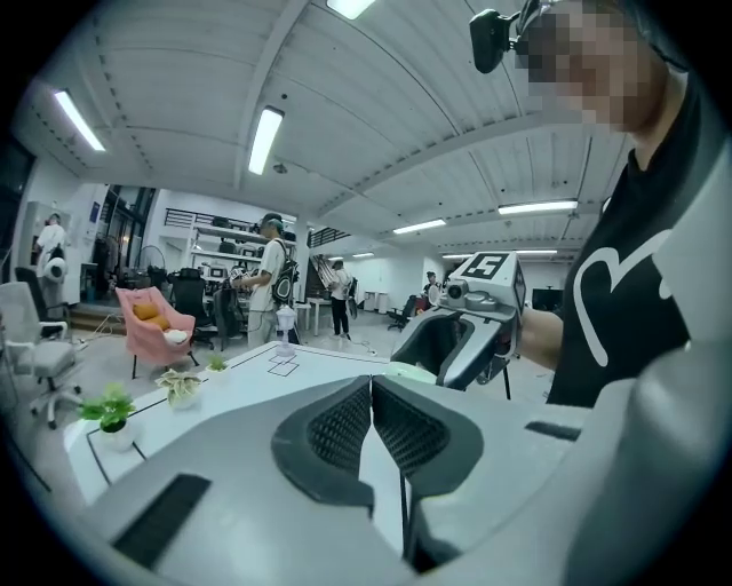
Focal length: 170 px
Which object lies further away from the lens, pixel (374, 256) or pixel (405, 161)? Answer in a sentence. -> Checking pixel (374, 256) against pixel (405, 161), the farther from the camera turns out to be pixel (374, 256).
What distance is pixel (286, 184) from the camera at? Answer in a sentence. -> As far as I can tell, pixel (286, 184) is 2.88 metres from the camera.
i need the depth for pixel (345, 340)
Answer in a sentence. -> Seen from the camera, pixel (345, 340) lies at a depth of 3.49 metres.
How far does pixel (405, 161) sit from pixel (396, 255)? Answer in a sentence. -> The segment joining pixel (396, 255) and pixel (405, 161) has a length of 3.46 metres.
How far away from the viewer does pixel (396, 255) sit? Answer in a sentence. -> In camera coordinates, pixel (396, 255) has a depth of 5.45 metres.
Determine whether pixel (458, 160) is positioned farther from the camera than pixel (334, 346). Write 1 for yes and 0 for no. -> 0
